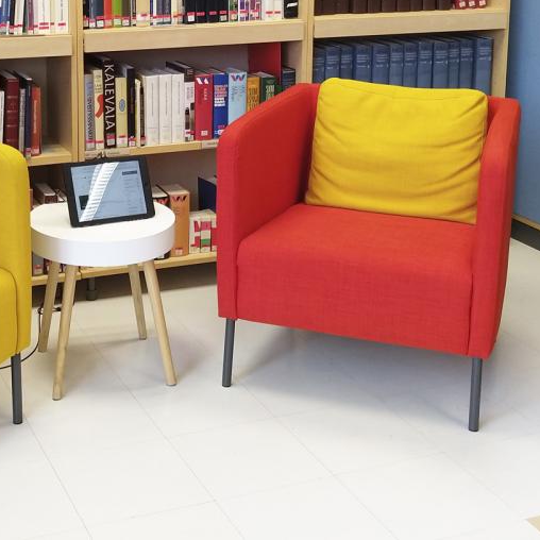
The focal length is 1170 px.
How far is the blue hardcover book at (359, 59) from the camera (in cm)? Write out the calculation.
Edge pixels: (361, 42), (362, 81)
Actual size ≈ 13.4 cm
Size in pixels = √((362 - 361)² + (81 - 42)²) = 39 px
Depth = focal length × actual size / size in pixels = 1170 × 13.4 / 39 = 402.0 cm
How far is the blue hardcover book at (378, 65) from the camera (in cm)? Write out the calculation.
Edge pixels: (379, 42), (380, 83)
Actual size ≈ 14.2 cm
Size in pixels = √((380 - 379)² + (83 - 42)²) = 41 px
Depth = focal length × actual size / size in pixels = 1170 × 14.2 / 41 = 405.2 cm
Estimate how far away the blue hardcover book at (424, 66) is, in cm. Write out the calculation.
Edge pixels: (425, 38), (424, 87)
Actual size ≈ 17.4 cm
Size in pixels = √((425 - 424)² + (87 - 38)²) = 49 px
Depth = focal length × actual size / size in pixels = 1170 × 17.4 / 49 = 415.5 cm
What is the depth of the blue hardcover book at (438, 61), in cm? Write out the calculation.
Edge pixels: (439, 39), (439, 88)
Actual size ≈ 17.0 cm
Size in pixels = 88 - 39 = 49 px
Depth = focal length × actual size / size in pixels = 1170 × 17.0 / 49 = 405.9 cm
